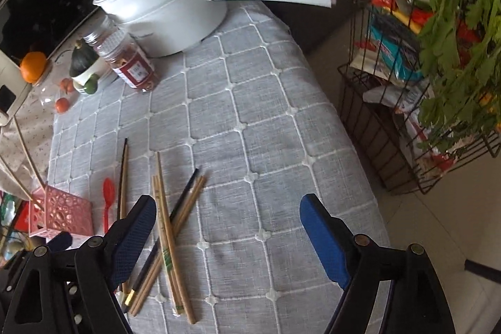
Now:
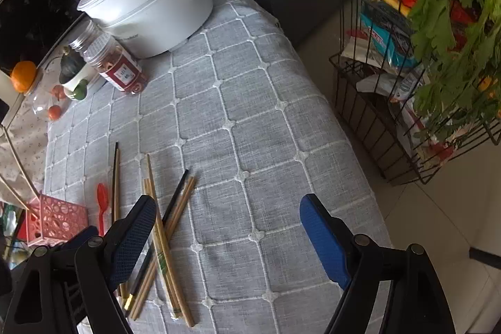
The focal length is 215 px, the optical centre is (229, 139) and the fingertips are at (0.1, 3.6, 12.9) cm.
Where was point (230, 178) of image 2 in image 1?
[240, 178]
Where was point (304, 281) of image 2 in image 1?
[306, 281]
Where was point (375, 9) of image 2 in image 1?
[384, 23]
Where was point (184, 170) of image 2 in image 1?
[194, 169]
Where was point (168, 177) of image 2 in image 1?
[177, 175]
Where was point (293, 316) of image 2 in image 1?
[295, 316]
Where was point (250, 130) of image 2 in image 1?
[260, 133]
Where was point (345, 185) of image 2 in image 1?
[350, 190]
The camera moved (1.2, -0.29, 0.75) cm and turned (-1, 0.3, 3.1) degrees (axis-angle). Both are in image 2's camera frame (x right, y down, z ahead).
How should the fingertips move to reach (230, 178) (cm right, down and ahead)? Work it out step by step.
Match in image 1: (240, 178)
Lens distortion: too large to triangulate
Estimated depth ~ 24.6 cm
Right of the camera = (x - centre x) * depth / focal length = (230 - 229) * 24.6 / 215 = 0.1 cm
Down from the camera = (y - centre y) * depth / focal length = (178 - 139) * 24.6 / 215 = 4.5 cm
Offset = (right, down, depth) - fingertips = (0.1, 4.5, 24.6) - (0.1, 3.6, 12.9) = (0.0, 0.9, 11.7) cm
Between the fingers? no
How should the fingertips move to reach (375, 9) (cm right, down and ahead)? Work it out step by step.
Match in image 1: (384, 23)
Lens distortion: too large to triangulate
Estimated depth ~ 17.2 cm
Right of the camera ~ 16.9 cm
Down from the camera ~ -15.1 cm
Offset = (right, down, depth) - fingertips = (16.9, -15.1, 17.2) - (0.1, 3.6, 12.9) = (16.8, -18.7, 4.3) cm
Between the fingers? no
